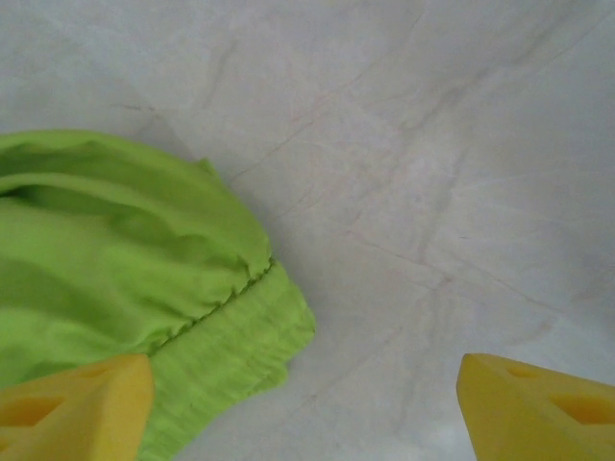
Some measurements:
How far do I need to slide sideways to line up with the cloth @ (131, 254)? Left: 6.9 centimetres
gripper pushed 5 centimetres where it points... still short of the cloth @ (131, 254)? Yes
